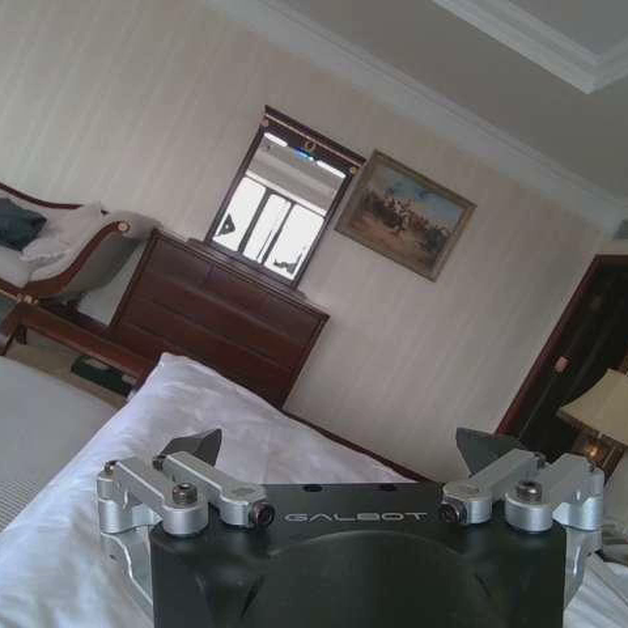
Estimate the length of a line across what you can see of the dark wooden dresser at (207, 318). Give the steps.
Real span ~ 113.5 cm
Edges: (131, 280), (302, 365)
Apparent span = sqrt((302 - 131)**2 + (365 - 280)**2) = 191 px
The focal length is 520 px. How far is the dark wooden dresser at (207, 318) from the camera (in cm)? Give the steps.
Depth = focal length * real span / apparent span = 520 * 113.5 / 191 = 309.0 cm
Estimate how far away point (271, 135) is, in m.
3.391
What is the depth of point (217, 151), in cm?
342.5
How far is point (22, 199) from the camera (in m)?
3.269
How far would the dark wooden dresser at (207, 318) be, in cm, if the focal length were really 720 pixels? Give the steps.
Depth = focal length * real span / apparent span = 720 * 113.5 / 191 = 427.9 cm
